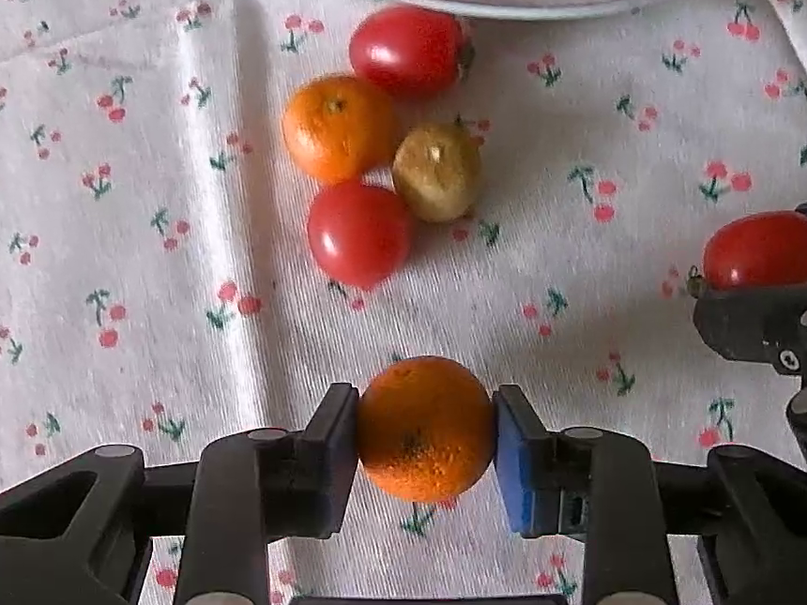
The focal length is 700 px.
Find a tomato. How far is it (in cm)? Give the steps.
Pixel: (408, 49)
Opposite edges: (349, 40), (462, 65)
Size in pixels = √((462 − 349)² + (65 − 40)²) = 116 px
Physical size ≈ 3.5 cm
Depth = focal length × physical size ÷ size in pixels = 700 × 3.5 ÷ 116 = 21.1 cm
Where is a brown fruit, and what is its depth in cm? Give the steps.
Pixel: (436, 169)
Opposite edges: (436, 123), (436, 223)
Size in pixels = 223 − 123 = 100 px
Physical size ≈ 2.7 cm
Depth = focal length × physical size ÷ size in pixels = 700 × 2.7 ÷ 100 = 18.9 cm
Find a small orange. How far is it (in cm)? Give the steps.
Pixel: (426, 428)
Opposite edges: (426, 356), (426, 504)
Size in pixels = 504 − 356 = 148 px
Physical size ≈ 3.1 cm
Depth = focal length × physical size ÷ size in pixels = 700 × 3.1 ÷ 148 = 14.7 cm
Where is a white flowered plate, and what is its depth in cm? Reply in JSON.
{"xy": [525, 8], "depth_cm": 18.7}
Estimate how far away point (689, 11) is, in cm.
22.9
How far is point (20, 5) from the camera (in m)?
0.25
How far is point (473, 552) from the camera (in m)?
0.17
